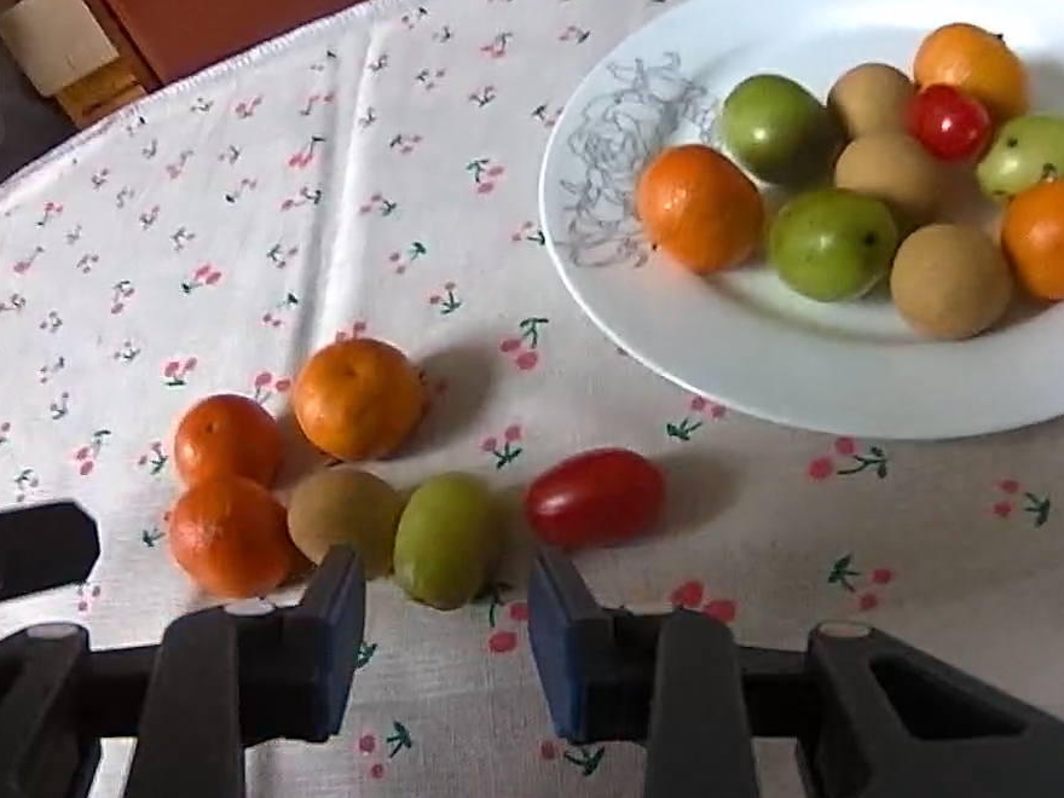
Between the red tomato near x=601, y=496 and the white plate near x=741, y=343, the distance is 51 millimeters.
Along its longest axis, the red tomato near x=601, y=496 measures 30 millimeters.
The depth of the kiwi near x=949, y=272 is 171 millimeters.
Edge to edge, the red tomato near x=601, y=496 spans 20 millimeters.
